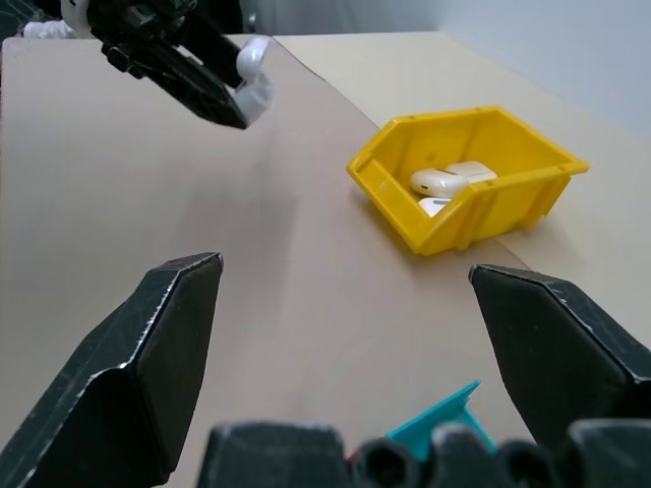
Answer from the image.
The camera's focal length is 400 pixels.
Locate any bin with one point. <488, 208>
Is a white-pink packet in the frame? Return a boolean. False
